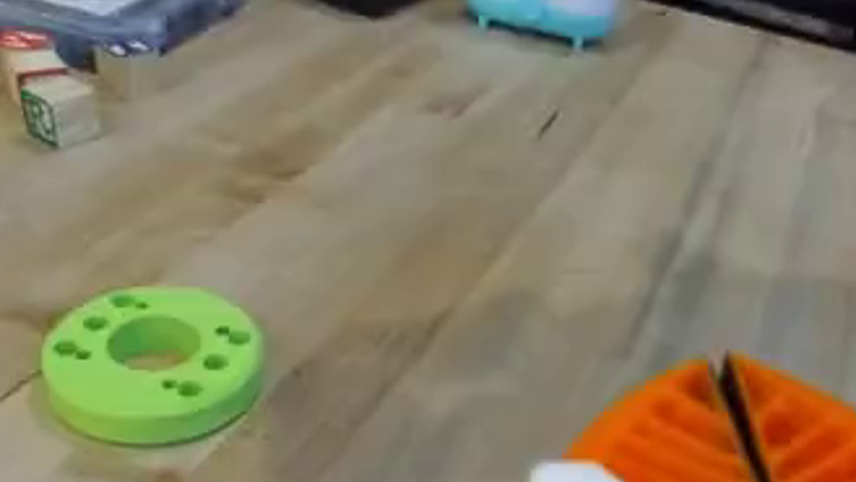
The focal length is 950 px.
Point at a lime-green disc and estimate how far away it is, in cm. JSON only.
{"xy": [154, 350], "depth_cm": 41.7}
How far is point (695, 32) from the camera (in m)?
0.885
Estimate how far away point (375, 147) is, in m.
0.611
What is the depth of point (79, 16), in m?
0.630
